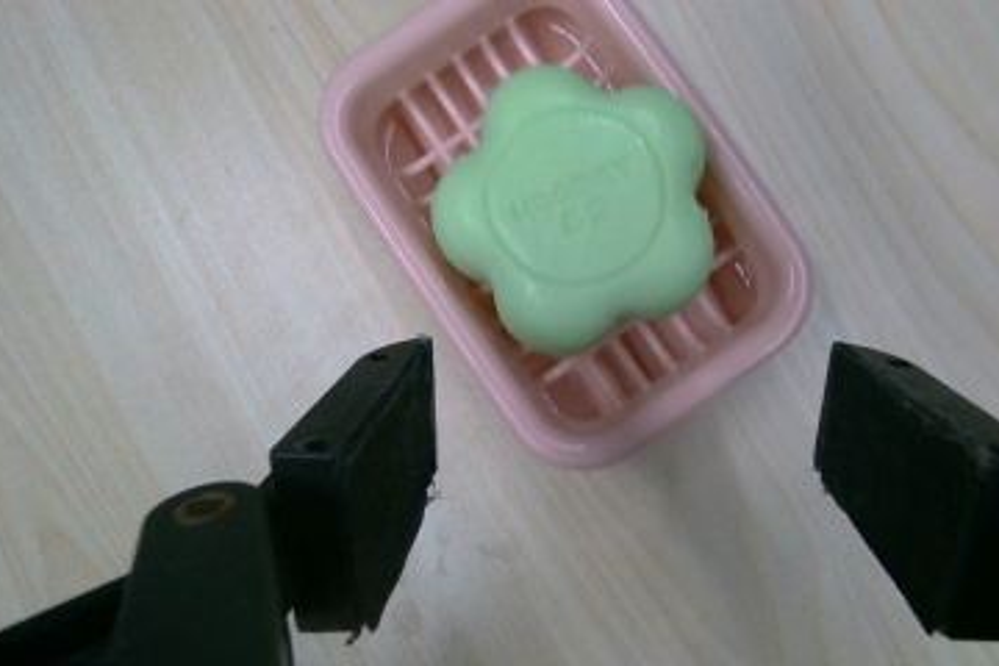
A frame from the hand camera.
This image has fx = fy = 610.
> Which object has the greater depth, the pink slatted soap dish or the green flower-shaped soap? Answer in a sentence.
Of the pink slatted soap dish and the green flower-shaped soap, the more remote from the camera is the pink slatted soap dish.
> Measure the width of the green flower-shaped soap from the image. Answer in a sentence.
For the green flower-shaped soap, the width is 5.8 centimetres.
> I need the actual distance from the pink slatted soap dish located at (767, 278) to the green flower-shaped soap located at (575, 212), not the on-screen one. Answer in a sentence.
The distance separating the pink slatted soap dish and the green flower-shaped soap is roughly 5.6 centimetres.
